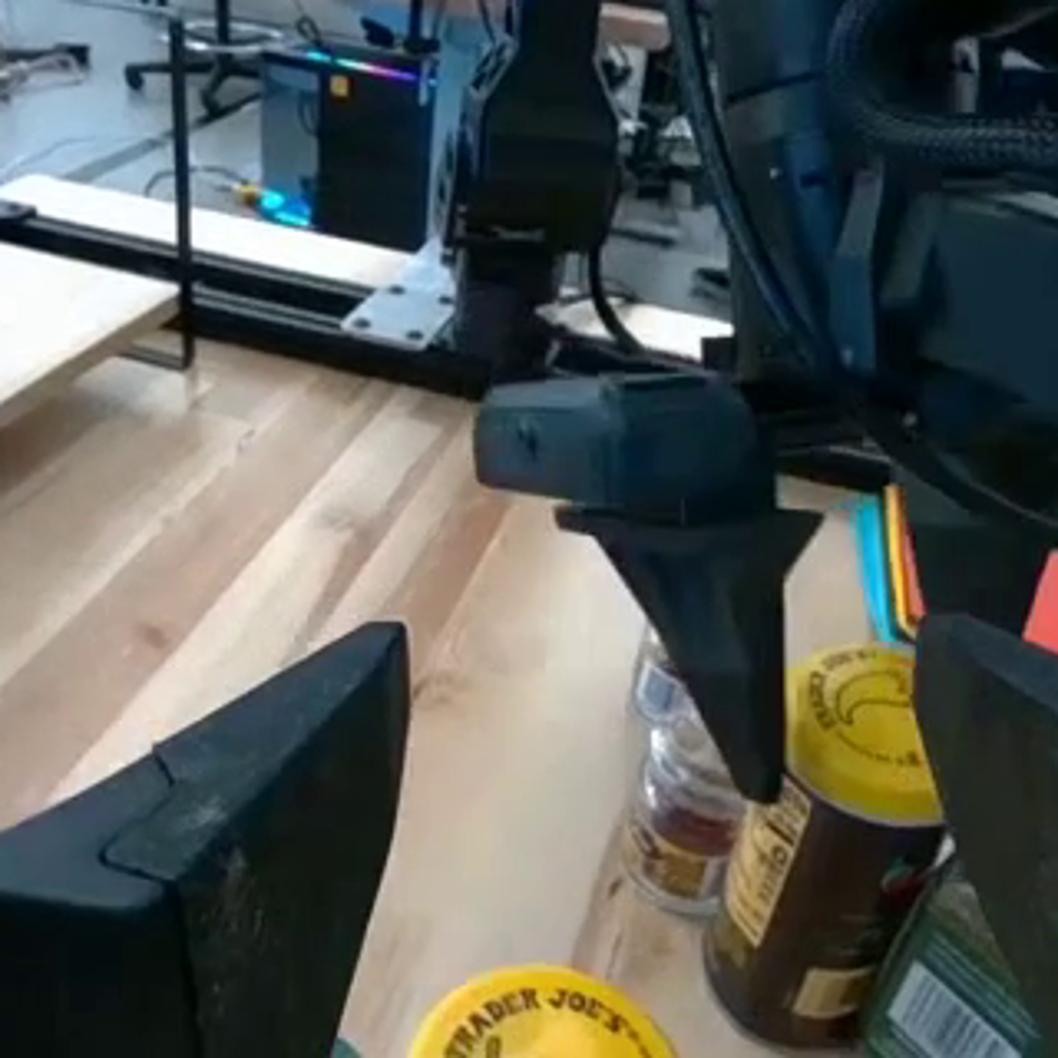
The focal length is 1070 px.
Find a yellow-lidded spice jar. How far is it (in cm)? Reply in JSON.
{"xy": [533, 1013], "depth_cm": 18.1}
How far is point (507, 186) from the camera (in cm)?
51.4
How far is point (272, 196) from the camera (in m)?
2.613
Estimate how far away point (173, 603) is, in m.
0.420
